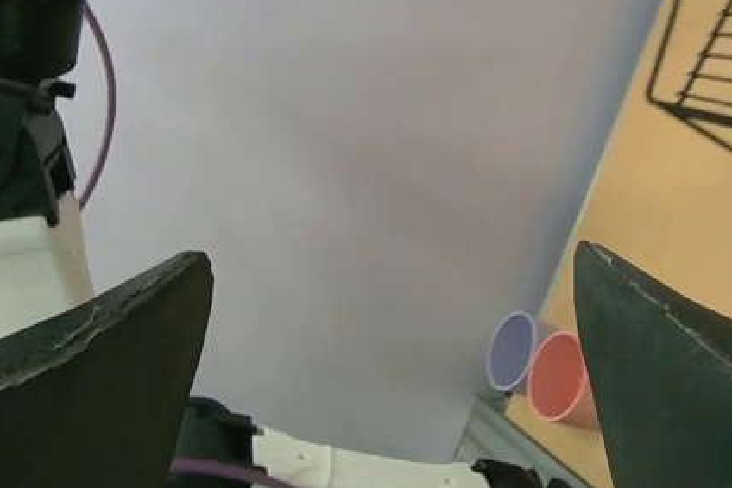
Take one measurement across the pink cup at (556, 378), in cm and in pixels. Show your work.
Actual size ≈ 8.0 cm
Edges: (546, 338), (568, 425)
Apparent size = √((568 - 546)² + (425 - 338)²) = 90 px
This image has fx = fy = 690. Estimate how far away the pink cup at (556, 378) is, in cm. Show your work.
Distance = focal length · actual size / apparent size = 690 · 8.0 / 90 = 61.3 cm
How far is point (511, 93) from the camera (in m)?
0.84
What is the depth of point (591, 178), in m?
0.89
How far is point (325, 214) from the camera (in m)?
0.78
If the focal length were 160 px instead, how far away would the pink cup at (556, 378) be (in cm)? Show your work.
Distance = focal length · actual size / apparent size = 160 · 8.0 / 90 = 14.2 cm
